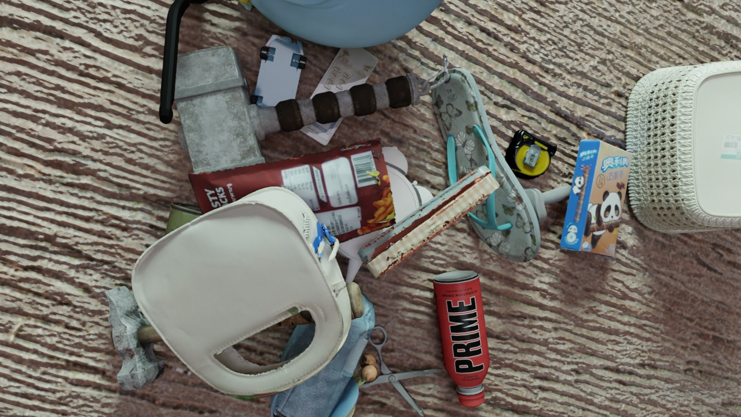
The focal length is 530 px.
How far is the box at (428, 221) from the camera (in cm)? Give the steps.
Endpoints: (366, 265), (491, 174)
Physical span ~ 18.1 cm
Span in the image = sqrt((491 - 366)**2 + (265 - 174)**2) = 155 px
Distance from the camera = focal length * physical span / span in the image = 530 * 18.1 / 155 = 61.9 cm
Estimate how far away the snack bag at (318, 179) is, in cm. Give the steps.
Endpoints: (202, 213), (389, 177)
Physical span ~ 21.1 cm
Span in the image = sqrt((389 - 202)**2 + (213 - 177)**2) = 190 px
Distance from the camera = focal length * physical span / span in the image = 530 * 21.1 / 190 = 58.9 cm
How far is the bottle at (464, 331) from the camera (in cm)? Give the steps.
Endpoints: (453, 271), (472, 407)
Physical span ~ 18.5 cm
Span in the image = sqrt((472 - 453)**2 + (407 - 271)**2) = 137 px
Distance from the camera = focal length * physical span / span in the image = 530 * 18.5 / 137 = 71.6 cm
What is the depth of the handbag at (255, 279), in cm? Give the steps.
Endpoints: (163, 341), (338, 241)
Physical span ~ 20.8 cm
Span in the image = sqrt((338 - 163)**2 + (341 - 241)**2) = 202 px
Distance from the camera = focal length * physical span / span in the image = 530 * 20.8 / 202 = 54.6 cm
